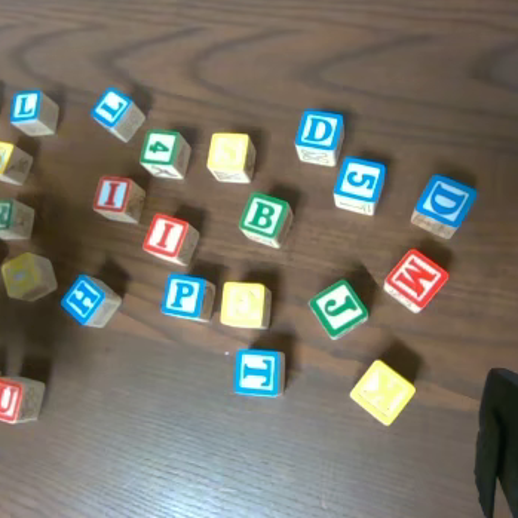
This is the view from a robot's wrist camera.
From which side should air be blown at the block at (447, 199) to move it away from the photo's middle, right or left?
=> Left
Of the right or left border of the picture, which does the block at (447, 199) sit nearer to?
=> Right
